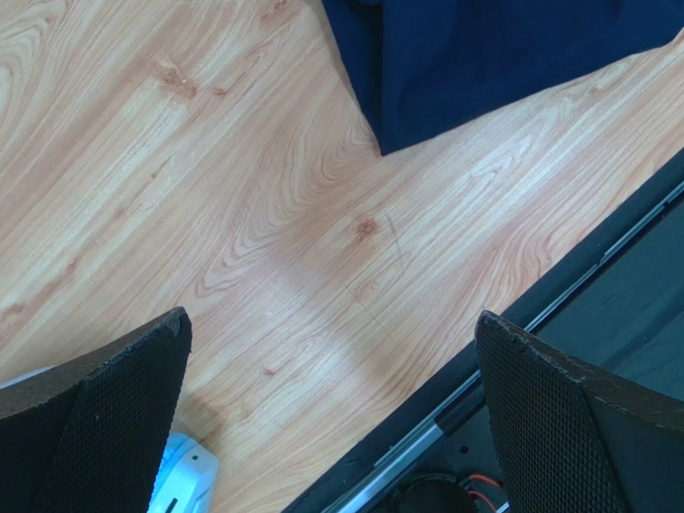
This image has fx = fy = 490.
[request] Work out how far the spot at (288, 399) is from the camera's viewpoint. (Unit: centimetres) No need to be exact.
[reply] Looks like 38 cm.
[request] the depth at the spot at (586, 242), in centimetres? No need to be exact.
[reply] Depth: 36 cm.
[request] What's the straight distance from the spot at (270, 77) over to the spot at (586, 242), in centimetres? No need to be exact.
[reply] I get 26 cm.
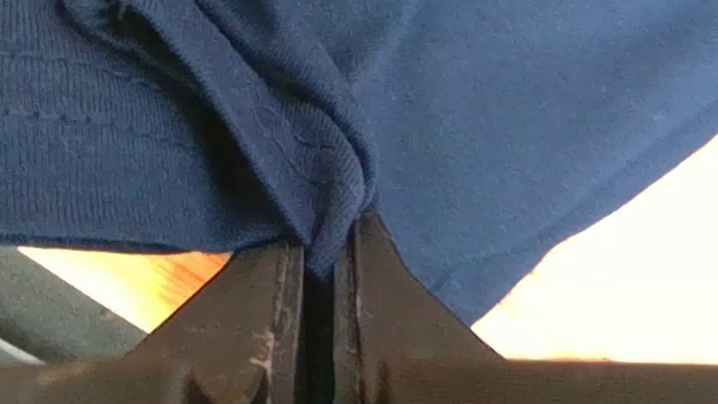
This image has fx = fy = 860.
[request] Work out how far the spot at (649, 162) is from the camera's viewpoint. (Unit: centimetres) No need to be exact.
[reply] Looks like 21 cm.
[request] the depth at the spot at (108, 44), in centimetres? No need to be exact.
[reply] Depth: 12 cm.
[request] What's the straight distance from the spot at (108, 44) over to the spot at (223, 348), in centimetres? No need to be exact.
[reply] I get 5 cm.
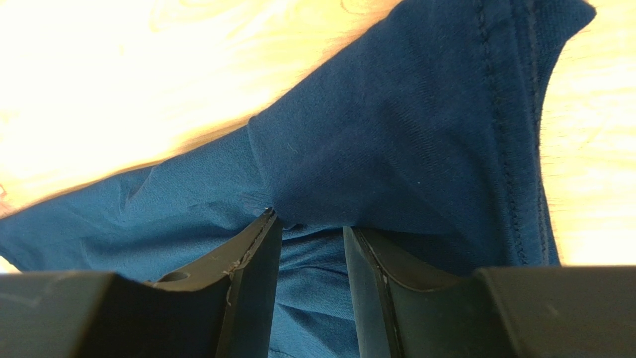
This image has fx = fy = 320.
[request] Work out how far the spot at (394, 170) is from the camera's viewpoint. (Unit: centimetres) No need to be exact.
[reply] Looks like 12 cm.
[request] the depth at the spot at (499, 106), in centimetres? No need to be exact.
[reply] Depth: 10 cm.
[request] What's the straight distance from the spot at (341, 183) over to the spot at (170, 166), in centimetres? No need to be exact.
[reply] I get 11 cm.
